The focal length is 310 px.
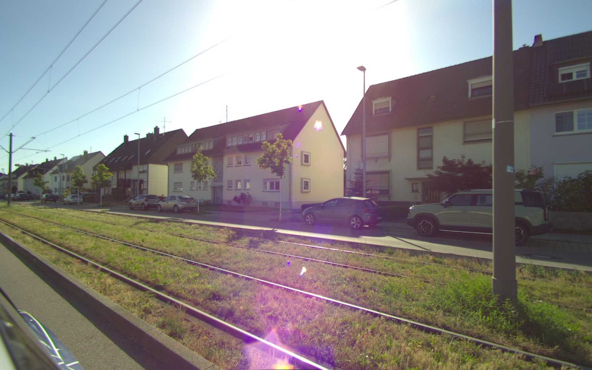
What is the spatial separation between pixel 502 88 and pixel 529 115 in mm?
18100

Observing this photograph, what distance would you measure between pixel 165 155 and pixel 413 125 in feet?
137

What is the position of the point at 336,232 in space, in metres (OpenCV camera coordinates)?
(2.04, 2.11, 13.87)

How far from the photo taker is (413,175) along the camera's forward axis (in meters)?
22.0

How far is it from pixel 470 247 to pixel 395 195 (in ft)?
43.4

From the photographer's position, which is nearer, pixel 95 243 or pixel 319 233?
pixel 95 243

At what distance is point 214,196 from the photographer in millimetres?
38551

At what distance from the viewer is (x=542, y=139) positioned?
17312 mm

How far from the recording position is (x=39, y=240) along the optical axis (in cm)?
1010

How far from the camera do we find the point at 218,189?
37.7 m

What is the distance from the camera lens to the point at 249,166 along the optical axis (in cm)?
3396

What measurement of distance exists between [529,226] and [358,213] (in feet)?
20.1

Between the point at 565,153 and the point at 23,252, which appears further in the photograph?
the point at 565,153

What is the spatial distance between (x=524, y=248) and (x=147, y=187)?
4959cm

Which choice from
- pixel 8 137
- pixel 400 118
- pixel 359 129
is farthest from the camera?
pixel 8 137

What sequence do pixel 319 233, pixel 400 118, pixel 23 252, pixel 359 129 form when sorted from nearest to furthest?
pixel 23 252 → pixel 319 233 → pixel 400 118 → pixel 359 129

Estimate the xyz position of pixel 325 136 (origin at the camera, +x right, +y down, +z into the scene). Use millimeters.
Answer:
(3790, -5143, 34189)

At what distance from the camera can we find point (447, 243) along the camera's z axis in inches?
422

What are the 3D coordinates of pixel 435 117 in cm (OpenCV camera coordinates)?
(974, -435, 2083)

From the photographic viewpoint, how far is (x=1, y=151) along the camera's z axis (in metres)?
29.6

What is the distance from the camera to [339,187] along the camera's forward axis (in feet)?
119

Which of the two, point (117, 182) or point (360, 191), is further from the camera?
point (117, 182)

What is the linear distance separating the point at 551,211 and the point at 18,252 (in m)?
14.8
